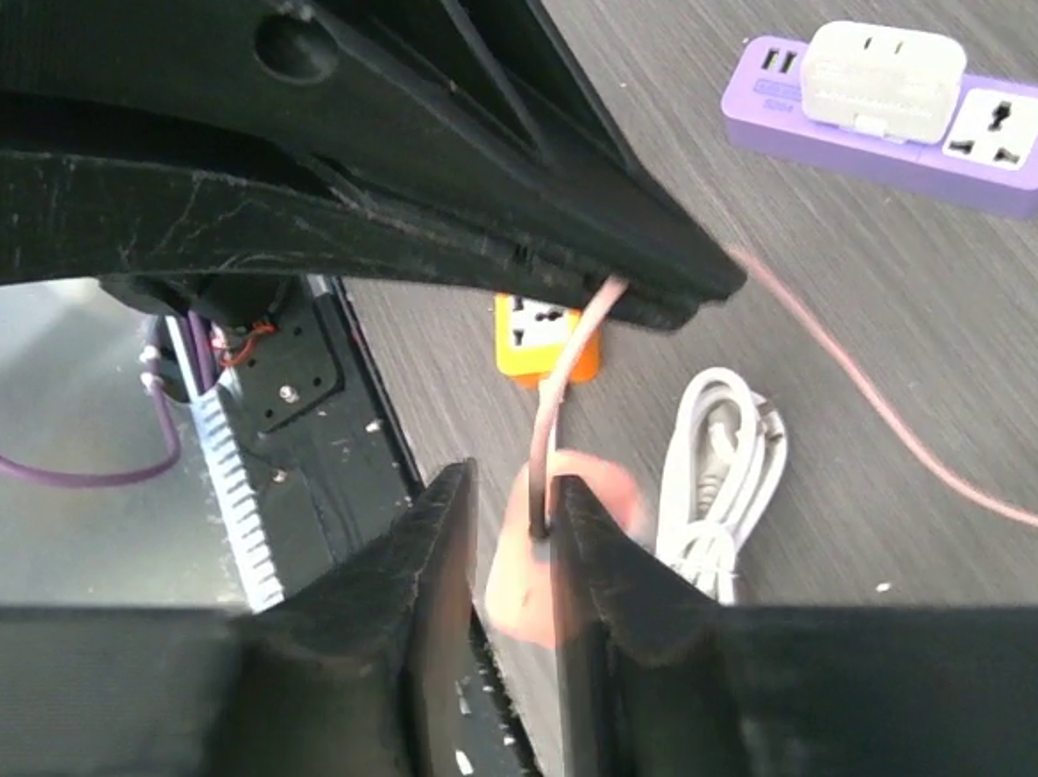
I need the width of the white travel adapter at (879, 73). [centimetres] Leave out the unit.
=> 6.6
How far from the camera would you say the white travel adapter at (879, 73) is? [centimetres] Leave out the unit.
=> 32.3
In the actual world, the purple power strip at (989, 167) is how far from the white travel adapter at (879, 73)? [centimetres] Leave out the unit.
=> 7.2
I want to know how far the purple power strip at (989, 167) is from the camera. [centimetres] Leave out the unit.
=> 34.5
